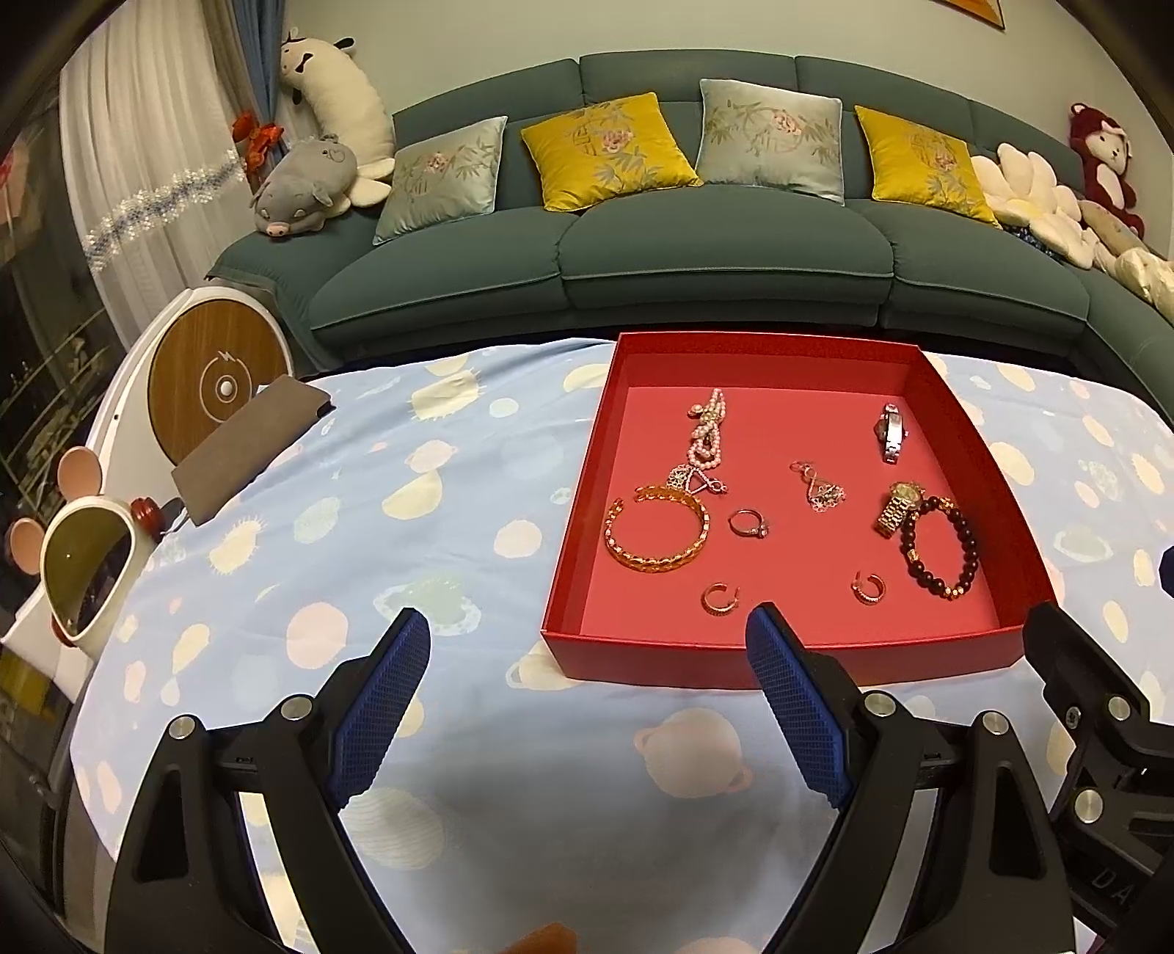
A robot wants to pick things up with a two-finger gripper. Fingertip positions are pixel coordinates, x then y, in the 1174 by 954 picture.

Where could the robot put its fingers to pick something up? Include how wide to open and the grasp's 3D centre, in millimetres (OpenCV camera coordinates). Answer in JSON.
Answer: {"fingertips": [[681, 425], [737, 429]], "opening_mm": 40, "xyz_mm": [82, -46, 303]}

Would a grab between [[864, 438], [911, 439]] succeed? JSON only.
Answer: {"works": true}

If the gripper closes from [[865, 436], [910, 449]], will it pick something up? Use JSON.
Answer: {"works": true}

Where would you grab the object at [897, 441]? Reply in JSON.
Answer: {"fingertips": [[869, 429], [906, 442]]}

